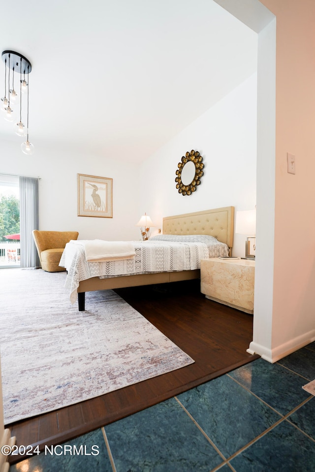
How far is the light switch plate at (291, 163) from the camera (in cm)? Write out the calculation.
Opposite edges: (290, 153), (291, 174)
True span ≈ 12.9 cm
Apparent span = sqrt((291 - 290)^2 + (174 - 153)^2) = 21 px
Focal length ≈ 210 px
Depth = focal length * true span / apparent span = 210 * 12.9 / 21 = 129.0 cm
